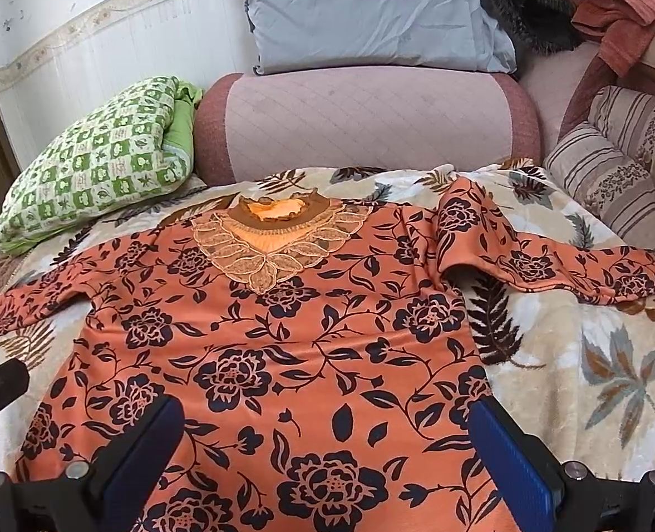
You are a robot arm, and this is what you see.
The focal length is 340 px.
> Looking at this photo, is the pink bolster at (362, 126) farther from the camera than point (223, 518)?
yes
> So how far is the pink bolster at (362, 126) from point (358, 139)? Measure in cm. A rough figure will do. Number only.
3
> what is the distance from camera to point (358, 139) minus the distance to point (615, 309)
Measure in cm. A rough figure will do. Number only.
35
